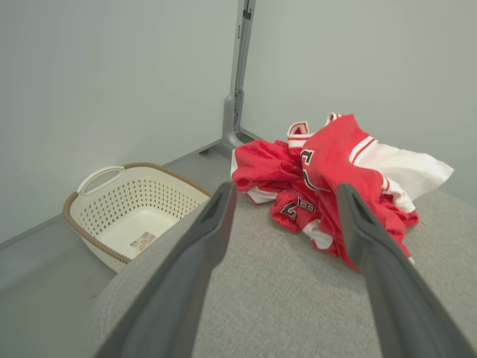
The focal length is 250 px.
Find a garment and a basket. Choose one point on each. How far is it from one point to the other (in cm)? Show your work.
Garment: at (327, 181), depth ≈ 22.7 cm
Basket: at (126, 206), depth ≈ 68.4 cm
Difference in the image plane ≈ 46.3 cm
Depth difference = 68.4 − 22.7 = 45.7 cm
Total distance = √(difference in the image plane² + depth difference²) = √(46.3² + 45.7²) = 65.1 cm
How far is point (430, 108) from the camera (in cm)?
66.3
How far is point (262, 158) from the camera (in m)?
0.318
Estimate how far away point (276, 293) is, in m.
0.249
